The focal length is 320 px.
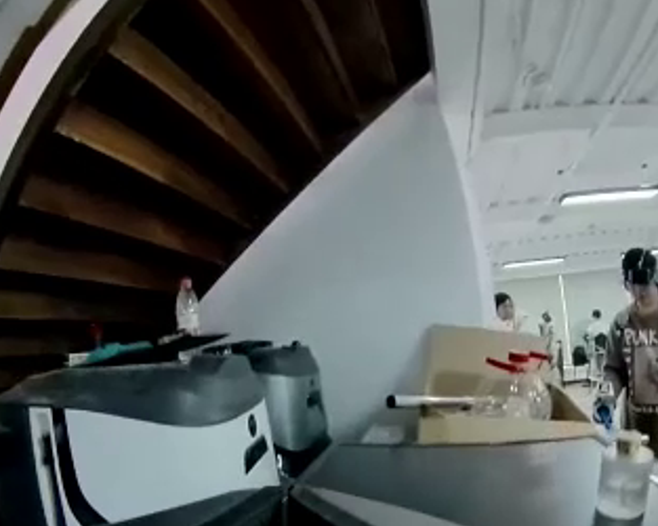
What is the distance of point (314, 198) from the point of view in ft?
5.897

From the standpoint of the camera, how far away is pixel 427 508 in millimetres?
341

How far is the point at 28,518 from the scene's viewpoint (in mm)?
334

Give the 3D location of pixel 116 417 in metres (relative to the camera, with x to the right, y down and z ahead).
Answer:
(-0.348, 0.241, 0.408)

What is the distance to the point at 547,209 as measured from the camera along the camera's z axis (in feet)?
11.615

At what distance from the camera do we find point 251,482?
0.531 meters

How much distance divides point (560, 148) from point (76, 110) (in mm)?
3363

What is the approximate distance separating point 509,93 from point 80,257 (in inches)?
106.74

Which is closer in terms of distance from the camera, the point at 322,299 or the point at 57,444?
the point at 57,444

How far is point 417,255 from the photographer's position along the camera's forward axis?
5.412ft

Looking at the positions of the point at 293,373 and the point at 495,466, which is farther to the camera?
the point at 293,373

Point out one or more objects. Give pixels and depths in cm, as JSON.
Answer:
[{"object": "wooden staircase", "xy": [165, 83], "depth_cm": 92.0}]

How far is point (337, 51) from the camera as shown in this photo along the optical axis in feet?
4.703

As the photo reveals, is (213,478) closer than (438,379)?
Yes

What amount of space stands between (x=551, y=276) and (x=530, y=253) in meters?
1.155

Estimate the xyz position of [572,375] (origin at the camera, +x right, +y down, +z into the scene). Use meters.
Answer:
(4.921, 1.972, 5.331)

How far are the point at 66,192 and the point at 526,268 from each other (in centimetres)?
648.0

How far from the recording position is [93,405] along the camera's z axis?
16.36 inches
